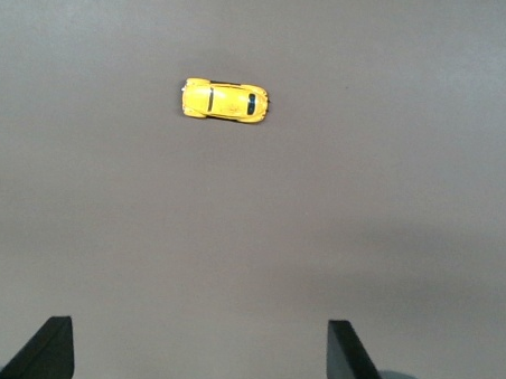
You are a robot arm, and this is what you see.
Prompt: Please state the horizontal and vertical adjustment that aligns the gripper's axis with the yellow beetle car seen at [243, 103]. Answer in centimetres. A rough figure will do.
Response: It's 3 centimetres right and 10 centimetres up in the gripper's frame.

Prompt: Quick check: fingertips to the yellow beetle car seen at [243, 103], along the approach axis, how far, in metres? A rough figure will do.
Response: Estimated 0.37 metres.

